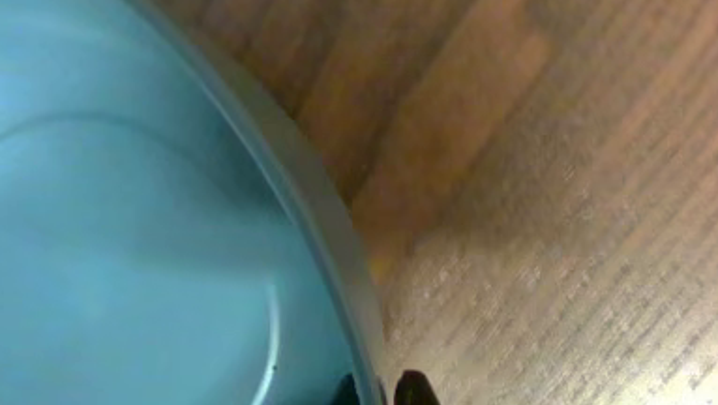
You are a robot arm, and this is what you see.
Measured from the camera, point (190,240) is 5 in away.
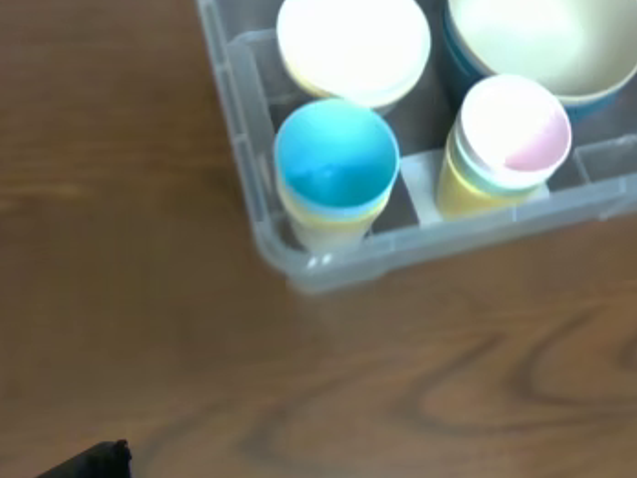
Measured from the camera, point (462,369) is 18 in away.
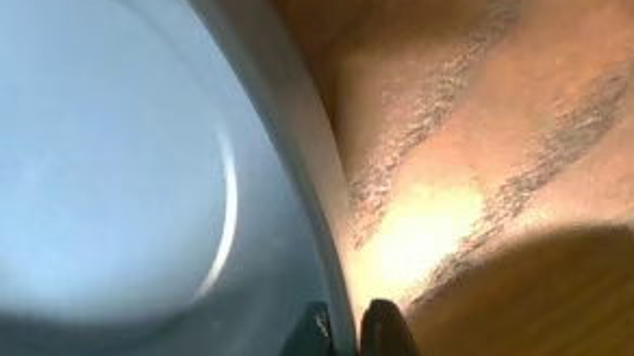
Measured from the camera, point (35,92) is 6 in away.
